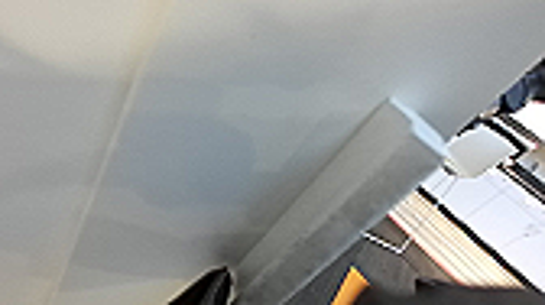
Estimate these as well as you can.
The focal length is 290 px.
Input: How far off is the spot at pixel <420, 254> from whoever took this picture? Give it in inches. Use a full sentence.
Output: Along the camera's viewing axis, the spot at pixel <420, 254> is 97.4 inches out.
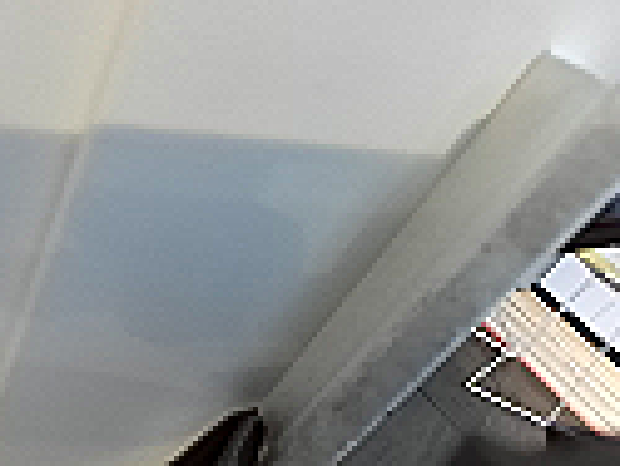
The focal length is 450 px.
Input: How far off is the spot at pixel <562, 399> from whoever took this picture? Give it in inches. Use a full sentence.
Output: Along the camera's viewing axis, the spot at pixel <562, 399> is 95.3 inches out.
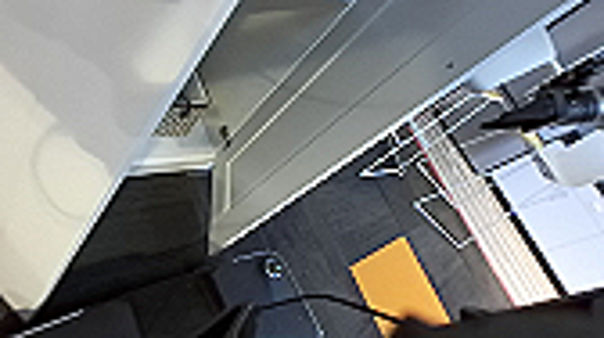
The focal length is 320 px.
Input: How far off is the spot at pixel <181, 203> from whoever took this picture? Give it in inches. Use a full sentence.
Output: Along the camera's viewing axis, the spot at pixel <181, 203> is 45.7 inches out.
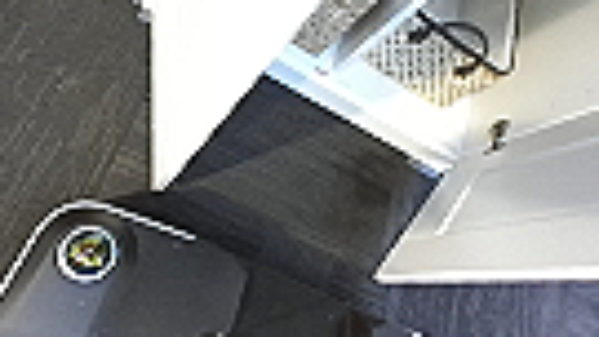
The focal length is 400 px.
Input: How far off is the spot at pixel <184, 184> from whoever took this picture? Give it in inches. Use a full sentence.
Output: Along the camera's viewing axis, the spot at pixel <184, 184> is 29.4 inches out.
